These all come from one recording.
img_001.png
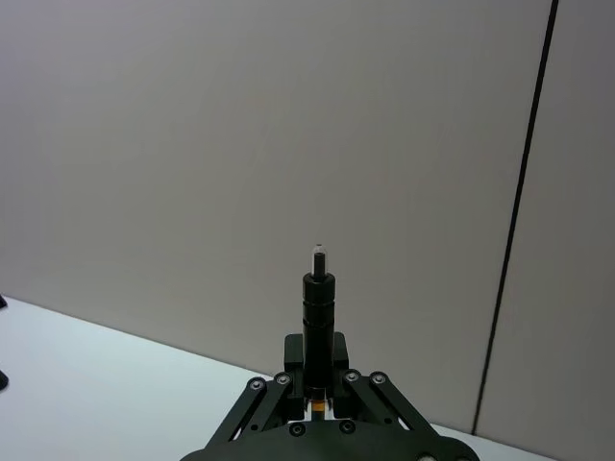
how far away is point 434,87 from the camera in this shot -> 0.292 m
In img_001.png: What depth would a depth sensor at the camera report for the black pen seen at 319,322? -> 0.133 m
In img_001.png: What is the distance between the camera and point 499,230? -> 0.320 m
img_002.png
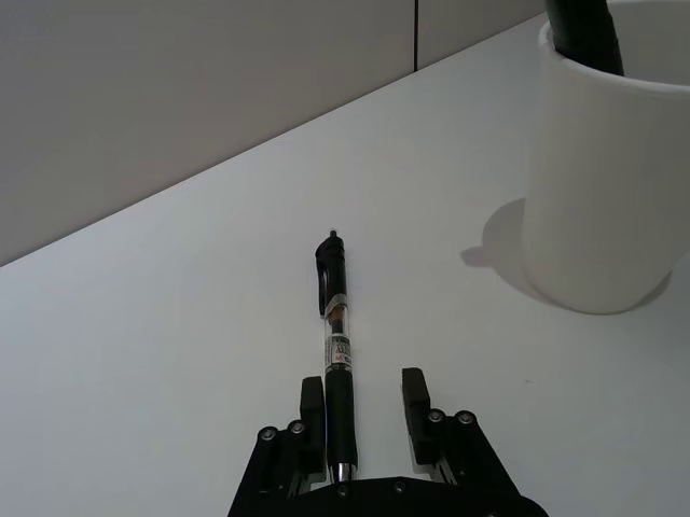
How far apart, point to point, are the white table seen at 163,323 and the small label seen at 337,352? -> 0.099 m
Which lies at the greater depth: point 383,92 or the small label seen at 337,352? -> Point 383,92
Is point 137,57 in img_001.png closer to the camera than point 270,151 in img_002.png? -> No
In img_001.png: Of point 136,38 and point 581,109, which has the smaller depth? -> Point 581,109
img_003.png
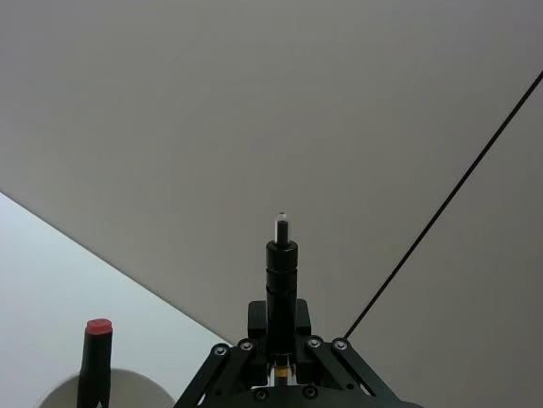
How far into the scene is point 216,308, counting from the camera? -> 0.465 m
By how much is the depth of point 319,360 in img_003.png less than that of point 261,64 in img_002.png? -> 0.188 m
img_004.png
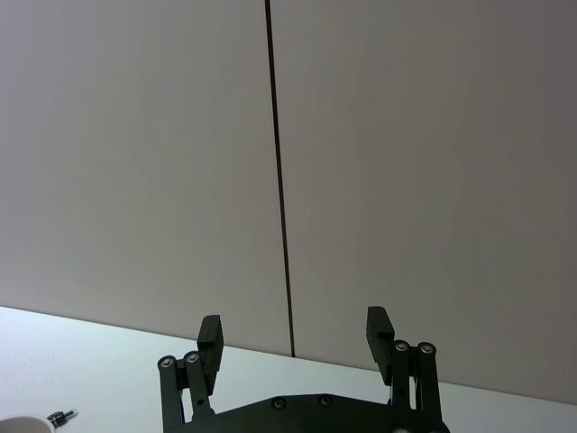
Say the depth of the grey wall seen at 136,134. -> 0.365 m
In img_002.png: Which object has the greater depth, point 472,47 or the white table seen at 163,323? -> Point 472,47
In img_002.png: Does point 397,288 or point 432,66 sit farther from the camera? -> Point 432,66
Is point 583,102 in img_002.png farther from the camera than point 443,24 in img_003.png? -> No
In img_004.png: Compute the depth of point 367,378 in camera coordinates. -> 0.431 m
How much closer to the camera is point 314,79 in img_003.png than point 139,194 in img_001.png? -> 0.129 m
